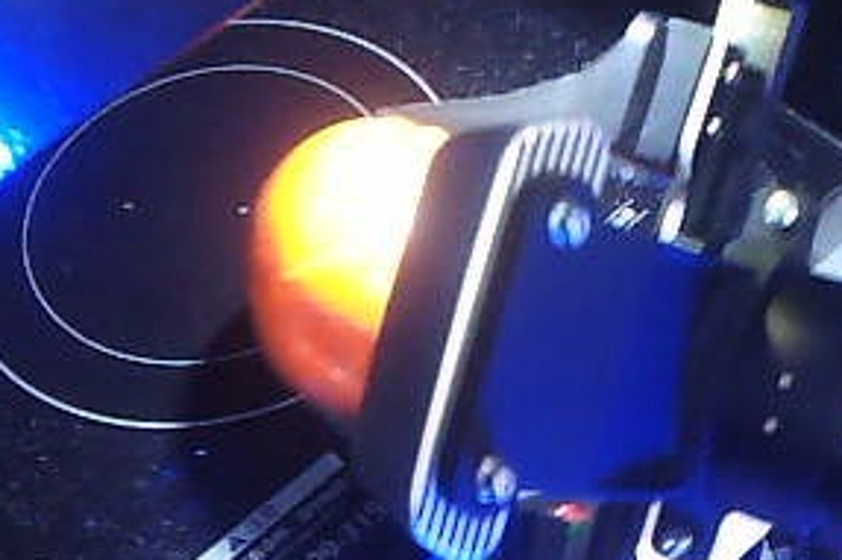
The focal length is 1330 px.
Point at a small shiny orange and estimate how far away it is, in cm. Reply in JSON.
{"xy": [338, 203], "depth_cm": 31.4}
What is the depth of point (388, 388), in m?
0.23
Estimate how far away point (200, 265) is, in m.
0.40
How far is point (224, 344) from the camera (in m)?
0.39
